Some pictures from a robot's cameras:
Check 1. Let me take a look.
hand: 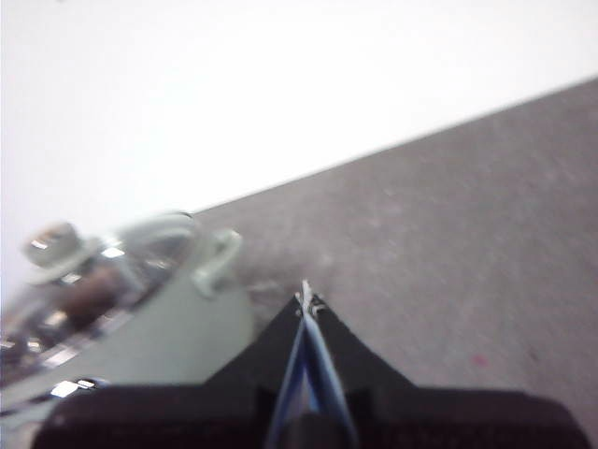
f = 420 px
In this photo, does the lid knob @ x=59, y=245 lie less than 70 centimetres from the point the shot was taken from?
Yes

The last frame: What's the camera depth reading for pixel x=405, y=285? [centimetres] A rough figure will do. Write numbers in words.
Forty-three centimetres

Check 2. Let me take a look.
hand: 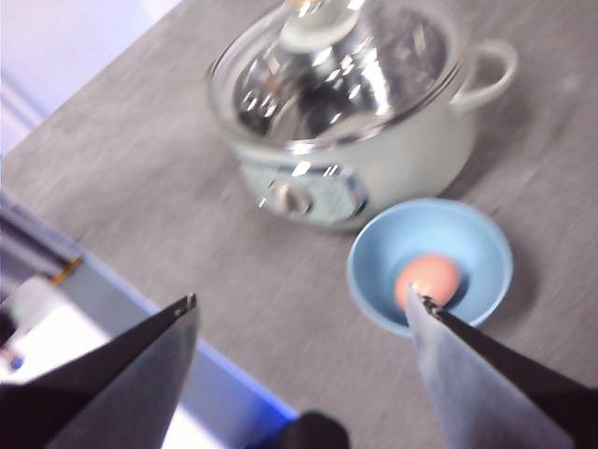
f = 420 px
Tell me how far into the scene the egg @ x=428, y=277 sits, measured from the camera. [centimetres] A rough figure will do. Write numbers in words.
Thirty-four centimetres

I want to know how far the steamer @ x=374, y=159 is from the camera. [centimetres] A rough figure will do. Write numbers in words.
Thirty-three centimetres

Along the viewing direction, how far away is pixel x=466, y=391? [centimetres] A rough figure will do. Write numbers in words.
Ten centimetres

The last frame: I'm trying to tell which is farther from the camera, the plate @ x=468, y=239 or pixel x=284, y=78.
Pixel x=284, y=78

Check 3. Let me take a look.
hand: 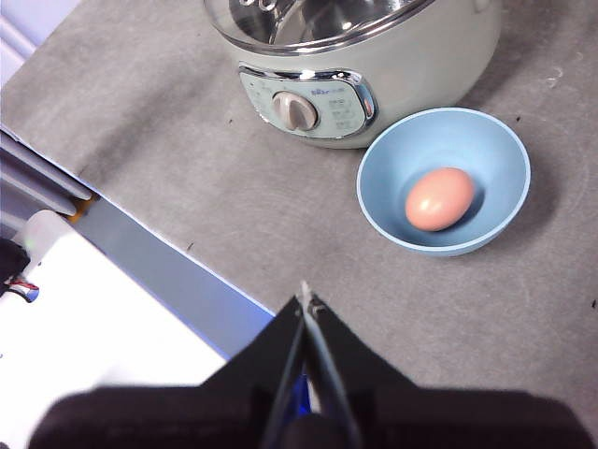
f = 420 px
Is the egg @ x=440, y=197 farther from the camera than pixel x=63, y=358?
No

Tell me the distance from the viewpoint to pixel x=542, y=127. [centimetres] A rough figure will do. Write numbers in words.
Thirty-six centimetres

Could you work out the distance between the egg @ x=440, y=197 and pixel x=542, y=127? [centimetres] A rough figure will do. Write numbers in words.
Twelve centimetres

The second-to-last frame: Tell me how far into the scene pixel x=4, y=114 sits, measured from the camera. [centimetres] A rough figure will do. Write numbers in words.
One hundred thirty-five centimetres

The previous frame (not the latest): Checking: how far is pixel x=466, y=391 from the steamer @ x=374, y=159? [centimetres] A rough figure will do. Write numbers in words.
Twenty-five centimetres

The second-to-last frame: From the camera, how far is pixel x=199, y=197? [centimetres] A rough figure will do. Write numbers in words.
Fifty-four centimetres

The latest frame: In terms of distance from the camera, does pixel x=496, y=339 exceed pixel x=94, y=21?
No

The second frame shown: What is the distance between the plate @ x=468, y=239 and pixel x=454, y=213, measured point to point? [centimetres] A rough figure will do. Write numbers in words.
Three centimetres

